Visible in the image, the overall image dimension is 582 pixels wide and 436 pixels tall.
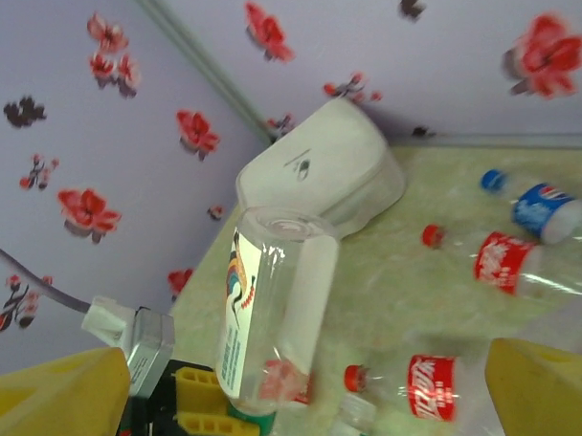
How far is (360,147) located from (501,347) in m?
0.50

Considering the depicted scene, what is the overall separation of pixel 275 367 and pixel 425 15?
0.45 meters

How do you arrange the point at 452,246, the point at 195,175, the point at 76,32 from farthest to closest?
1. the point at 195,175
2. the point at 76,32
3. the point at 452,246

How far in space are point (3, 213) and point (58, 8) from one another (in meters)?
0.35

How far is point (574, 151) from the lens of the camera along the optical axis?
0.47 metres

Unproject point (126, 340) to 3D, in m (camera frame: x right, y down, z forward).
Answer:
(-0.103, 0.077, 0.236)

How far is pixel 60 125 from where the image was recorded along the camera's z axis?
0.65m

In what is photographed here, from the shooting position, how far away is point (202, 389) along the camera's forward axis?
0.29 m

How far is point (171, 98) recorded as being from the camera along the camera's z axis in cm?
77.1

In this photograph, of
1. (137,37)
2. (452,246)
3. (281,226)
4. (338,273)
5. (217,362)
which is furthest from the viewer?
(137,37)

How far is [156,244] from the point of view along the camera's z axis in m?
0.80

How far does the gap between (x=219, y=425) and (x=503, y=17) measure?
0.50 metres

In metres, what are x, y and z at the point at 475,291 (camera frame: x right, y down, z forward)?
(0.224, 0.089, 0.446)

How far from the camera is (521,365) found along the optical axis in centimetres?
8.1

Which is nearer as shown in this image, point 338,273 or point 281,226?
point 281,226

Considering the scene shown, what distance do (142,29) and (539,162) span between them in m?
0.71

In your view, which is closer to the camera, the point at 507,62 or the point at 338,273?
the point at 507,62

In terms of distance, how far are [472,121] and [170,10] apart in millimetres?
591

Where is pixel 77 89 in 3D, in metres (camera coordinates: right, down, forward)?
(-0.376, -0.226, 0.656)

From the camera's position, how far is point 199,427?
0.816 ft

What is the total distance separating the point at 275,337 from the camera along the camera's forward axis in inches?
9.43

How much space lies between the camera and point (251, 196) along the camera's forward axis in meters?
0.66

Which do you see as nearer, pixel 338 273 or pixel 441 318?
pixel 441 318
